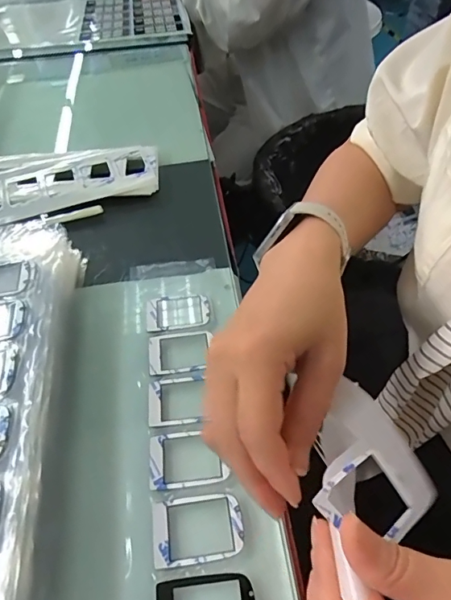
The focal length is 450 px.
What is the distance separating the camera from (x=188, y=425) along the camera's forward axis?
11.90 inches

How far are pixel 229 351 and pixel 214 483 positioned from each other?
10.5 centimetres

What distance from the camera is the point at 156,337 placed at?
0.351 m

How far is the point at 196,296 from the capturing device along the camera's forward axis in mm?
379

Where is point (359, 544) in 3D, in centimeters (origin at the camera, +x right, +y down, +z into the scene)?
(5.3, 9.6, 17.7)

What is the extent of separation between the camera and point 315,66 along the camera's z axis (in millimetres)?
1039

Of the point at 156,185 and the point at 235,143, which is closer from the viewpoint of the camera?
the point at 156,185

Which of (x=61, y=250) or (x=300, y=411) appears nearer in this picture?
(x=300, y=411)

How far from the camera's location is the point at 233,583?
24.0 cm

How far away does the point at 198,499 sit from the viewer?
0.886 feet

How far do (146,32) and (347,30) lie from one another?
0.460m

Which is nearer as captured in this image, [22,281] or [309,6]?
[22,281]

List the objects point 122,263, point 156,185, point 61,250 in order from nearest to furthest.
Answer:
point 61,250 < point 122,263 < point 156,185

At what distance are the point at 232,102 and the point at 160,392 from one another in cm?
103.2

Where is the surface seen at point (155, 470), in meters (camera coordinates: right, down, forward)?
(-0.044, 0.107, 0.282)

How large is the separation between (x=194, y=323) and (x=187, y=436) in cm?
9.6

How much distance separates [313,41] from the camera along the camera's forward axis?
101.2cm

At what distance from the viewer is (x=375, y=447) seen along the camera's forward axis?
22.5 centimetres

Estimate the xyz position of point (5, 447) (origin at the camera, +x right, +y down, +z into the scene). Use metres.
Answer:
(-0.117, 0.078, 0.239)

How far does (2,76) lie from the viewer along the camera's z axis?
0.749 meters

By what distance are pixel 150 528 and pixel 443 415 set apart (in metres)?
0.195

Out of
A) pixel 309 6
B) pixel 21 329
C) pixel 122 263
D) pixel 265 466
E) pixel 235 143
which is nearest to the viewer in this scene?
pixel 265 466
